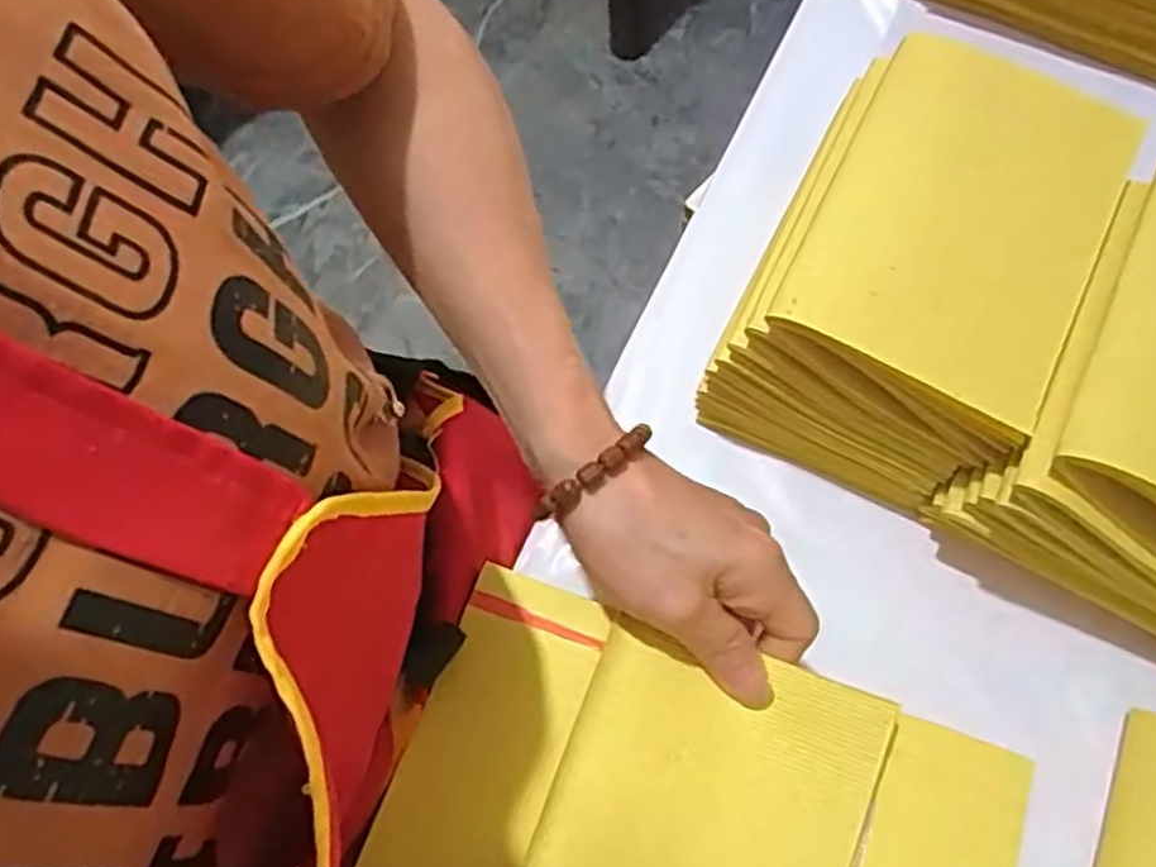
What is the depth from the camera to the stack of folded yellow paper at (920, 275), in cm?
39.6
